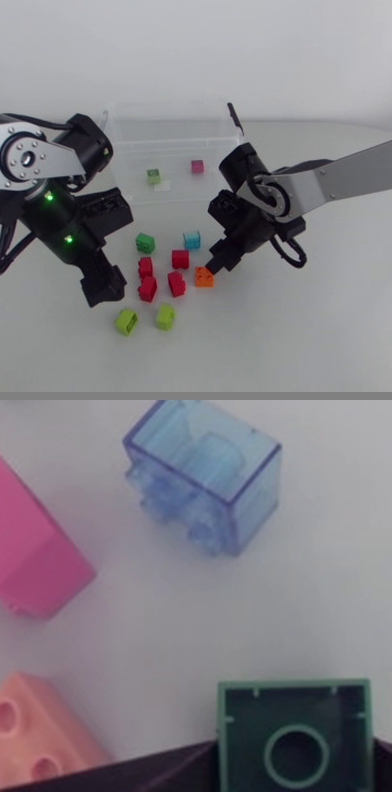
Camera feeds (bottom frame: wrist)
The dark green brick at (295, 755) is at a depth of 4.7 inches.
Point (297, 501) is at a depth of 5.3 inches.
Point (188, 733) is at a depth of 4.8 inches.
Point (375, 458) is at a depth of 5.3 inches.
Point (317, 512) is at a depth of 5.2 inches.
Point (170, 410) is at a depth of 4.4 inches.
